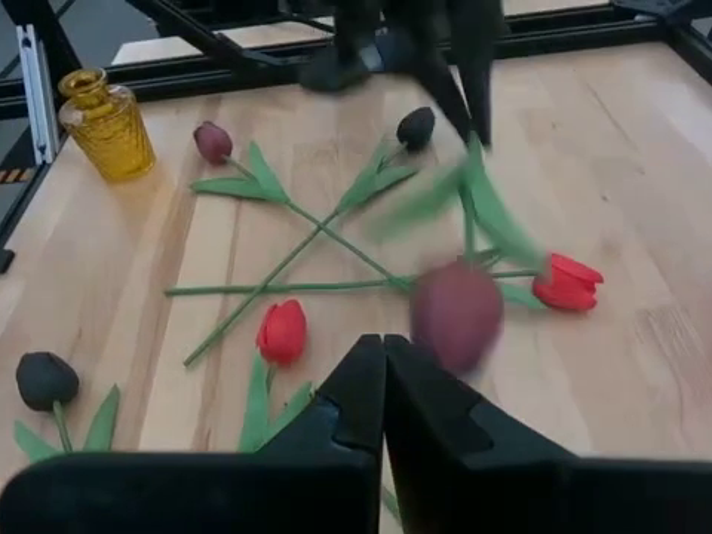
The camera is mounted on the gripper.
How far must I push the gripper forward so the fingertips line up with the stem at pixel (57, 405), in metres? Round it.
0.17
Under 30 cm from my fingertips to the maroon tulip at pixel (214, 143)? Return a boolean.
false
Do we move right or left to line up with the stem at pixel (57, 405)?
left
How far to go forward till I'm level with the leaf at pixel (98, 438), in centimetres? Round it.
16
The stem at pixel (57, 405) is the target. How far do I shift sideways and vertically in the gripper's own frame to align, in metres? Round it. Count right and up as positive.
-0.20, -0.14
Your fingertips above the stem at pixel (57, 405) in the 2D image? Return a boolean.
true
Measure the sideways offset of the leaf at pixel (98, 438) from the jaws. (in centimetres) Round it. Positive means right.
-17
